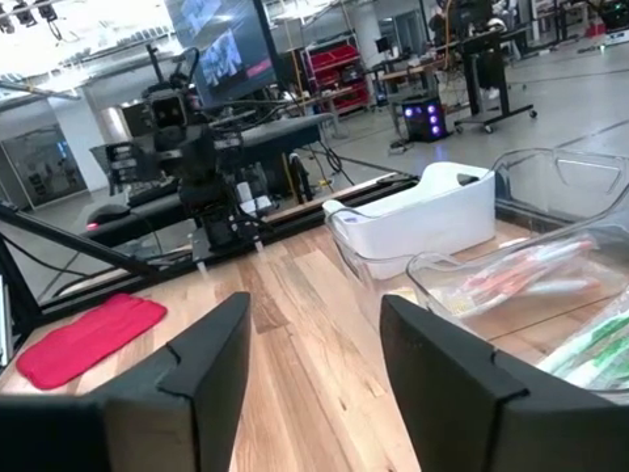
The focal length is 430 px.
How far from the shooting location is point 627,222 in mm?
445

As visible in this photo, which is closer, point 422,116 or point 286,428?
point 286,428

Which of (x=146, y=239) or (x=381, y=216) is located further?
(x=146, y=239)

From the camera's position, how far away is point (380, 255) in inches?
20.02

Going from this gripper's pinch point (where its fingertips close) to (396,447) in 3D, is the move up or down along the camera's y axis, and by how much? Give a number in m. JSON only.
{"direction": "down", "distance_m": 0.126}

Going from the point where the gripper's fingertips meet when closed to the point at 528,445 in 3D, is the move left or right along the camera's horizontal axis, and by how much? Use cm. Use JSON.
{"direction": "right", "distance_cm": 2.6}

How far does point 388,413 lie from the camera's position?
1.066 ft

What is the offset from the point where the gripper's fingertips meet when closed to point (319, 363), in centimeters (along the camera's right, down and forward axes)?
(0.3, 10.1, 29.1)

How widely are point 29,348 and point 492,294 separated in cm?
63.2

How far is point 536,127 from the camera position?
158.83 inches

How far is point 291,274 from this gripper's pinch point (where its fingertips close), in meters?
0.498

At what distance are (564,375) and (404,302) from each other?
275 millimetres

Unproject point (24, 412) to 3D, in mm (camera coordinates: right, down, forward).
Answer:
(-24, 14, 33)

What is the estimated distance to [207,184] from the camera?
70.7 centimetres

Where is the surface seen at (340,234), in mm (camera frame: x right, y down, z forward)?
(31, -2, 548)

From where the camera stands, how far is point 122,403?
0.120 feet

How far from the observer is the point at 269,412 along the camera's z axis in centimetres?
35.6

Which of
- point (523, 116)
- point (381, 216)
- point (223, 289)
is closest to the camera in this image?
point (381, 216)

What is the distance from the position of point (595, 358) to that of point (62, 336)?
0.651 metres

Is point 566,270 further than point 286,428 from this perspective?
Yes

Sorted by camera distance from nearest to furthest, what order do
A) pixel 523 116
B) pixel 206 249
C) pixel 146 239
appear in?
pixel 206 249, pixel 146 239, pixel 523 116

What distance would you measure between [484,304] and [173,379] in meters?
0.379

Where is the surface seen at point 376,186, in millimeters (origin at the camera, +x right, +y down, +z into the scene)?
(118, -95, 839)

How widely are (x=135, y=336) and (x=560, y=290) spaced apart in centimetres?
49.1

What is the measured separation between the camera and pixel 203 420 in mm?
62

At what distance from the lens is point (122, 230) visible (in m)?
1.010

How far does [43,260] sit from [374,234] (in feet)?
2.162
